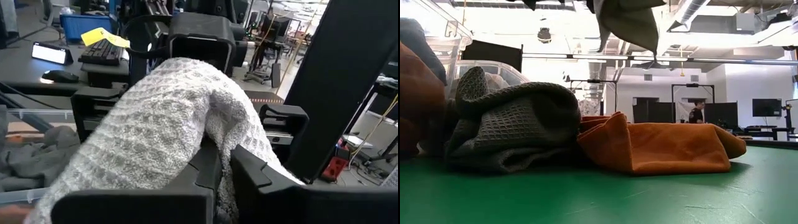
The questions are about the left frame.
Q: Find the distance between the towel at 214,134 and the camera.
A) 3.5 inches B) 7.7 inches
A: A
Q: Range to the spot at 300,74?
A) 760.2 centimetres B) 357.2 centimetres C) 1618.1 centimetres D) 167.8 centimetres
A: D
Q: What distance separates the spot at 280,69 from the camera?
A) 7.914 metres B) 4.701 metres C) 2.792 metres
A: B
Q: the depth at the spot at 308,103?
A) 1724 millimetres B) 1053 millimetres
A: A
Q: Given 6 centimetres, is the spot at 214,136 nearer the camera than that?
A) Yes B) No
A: B
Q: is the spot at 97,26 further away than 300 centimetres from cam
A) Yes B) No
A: B
